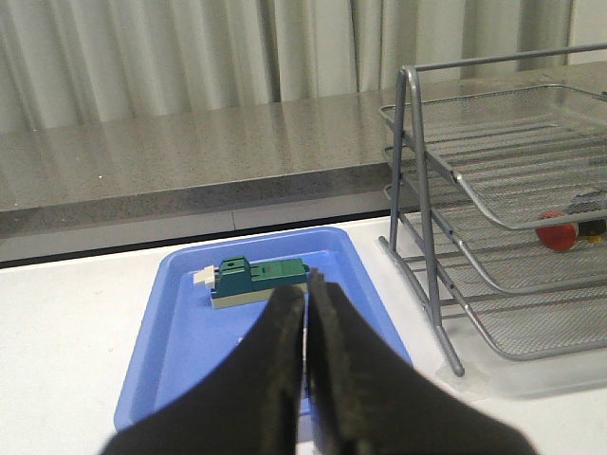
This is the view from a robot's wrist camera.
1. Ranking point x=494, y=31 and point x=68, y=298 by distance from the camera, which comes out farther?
It would be point x=494, y=31.
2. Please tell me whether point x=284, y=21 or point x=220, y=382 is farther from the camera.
The more distant is point x=284, y=21.
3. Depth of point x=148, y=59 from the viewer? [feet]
Depth: 4.0 feet.
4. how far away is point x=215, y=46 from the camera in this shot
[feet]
Somewhere near 4.0 feet.
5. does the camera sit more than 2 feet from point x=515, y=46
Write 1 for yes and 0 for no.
1
